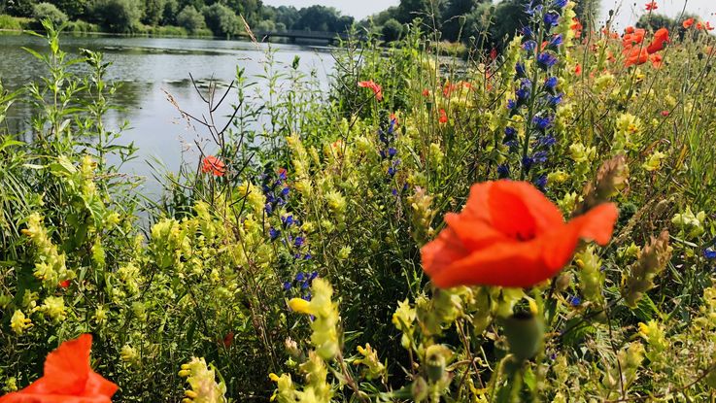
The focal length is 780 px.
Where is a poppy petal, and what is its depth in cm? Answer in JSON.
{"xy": [496, 267], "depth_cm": 27.3}
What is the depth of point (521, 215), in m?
0.303
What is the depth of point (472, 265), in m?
0.270
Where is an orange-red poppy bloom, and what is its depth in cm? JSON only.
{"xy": [510, 238], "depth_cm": 29.5}
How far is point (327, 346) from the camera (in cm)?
37.9
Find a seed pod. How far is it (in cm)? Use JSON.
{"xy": [524, 334], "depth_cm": 30.9}
